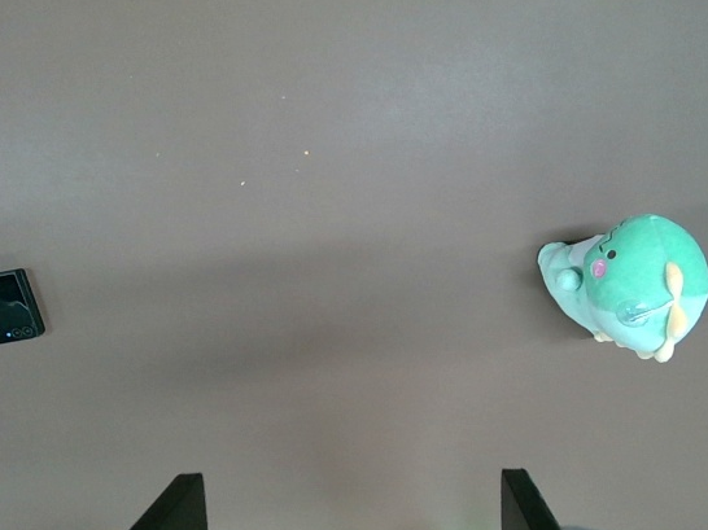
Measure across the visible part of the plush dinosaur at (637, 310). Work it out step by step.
Actual size ≈ 12.2 cm
Endpoints: (612, 229), (652, 356)
Apparent size = √((652 − 612)² + (356 − 229)²) = 133 px
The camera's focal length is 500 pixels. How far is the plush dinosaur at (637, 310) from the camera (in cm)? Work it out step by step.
Distance = focal length × actual size ÷ apparent size = 500 × 12.2 ÷ 133 = 45.9 cm
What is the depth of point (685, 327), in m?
0.427
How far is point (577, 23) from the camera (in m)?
0.529
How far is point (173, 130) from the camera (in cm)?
55.2
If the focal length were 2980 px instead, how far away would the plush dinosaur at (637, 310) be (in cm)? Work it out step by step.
Distance = focal length × actual size ÷ apparent size = 2980 × 12.2 ÷ 133 = 273.4 cm
